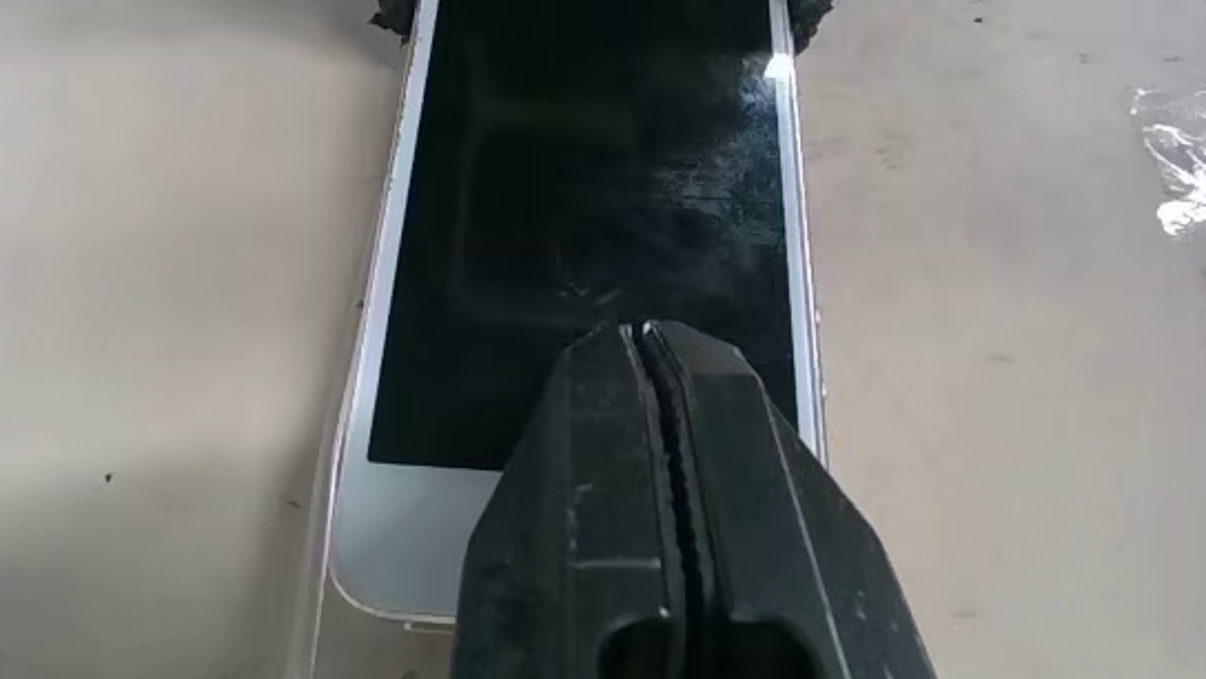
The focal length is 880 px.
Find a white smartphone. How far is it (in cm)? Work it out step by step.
Pixel: (597, 169)
Opposite edges: (377, 240), (805, 240)
Apparent size = 805 − 377 = 428 px
Actual size ≈ 5.6 cm
Distance = focal length × actual size ÷ apparent size = 880 × 5.6 ÷ 428 = 11.5 cm
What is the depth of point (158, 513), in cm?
11.1
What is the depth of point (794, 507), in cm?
6.5
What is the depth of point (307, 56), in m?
0.148
